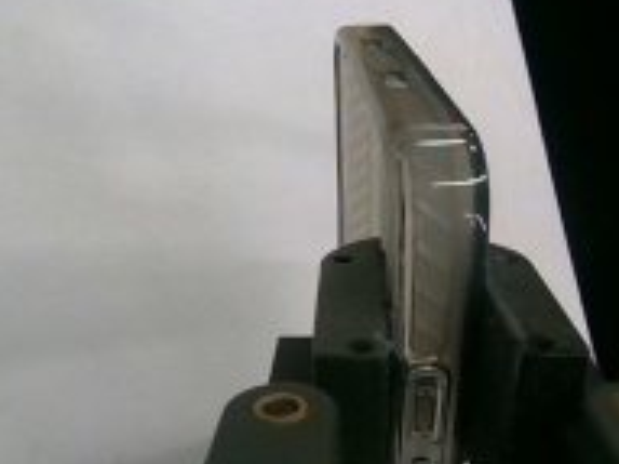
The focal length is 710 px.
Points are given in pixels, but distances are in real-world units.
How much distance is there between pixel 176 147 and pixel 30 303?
7.4 cm

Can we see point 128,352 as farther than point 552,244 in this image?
No

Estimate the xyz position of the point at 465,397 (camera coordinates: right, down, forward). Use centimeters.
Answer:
(2.0, 2.1, 8.6)

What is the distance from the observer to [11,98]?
191 mm

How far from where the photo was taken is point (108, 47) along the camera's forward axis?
22.1cm

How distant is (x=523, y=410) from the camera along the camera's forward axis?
7.4 cm

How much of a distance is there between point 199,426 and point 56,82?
10.6cm

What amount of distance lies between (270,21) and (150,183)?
0.103 metres

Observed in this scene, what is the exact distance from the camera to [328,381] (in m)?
0.079

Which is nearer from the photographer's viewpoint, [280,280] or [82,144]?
[82,144]

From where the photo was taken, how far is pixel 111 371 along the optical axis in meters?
0.192

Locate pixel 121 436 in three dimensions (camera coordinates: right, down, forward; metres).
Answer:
(-0.051, 0.055, 0.189)

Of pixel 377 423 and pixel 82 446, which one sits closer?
pixel 377 423

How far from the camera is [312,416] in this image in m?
0.070

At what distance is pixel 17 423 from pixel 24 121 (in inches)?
3.08

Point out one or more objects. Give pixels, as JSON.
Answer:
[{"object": "thin case", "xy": [413, 180]}]

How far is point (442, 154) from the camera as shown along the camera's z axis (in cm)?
8.2

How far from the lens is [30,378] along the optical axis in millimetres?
174
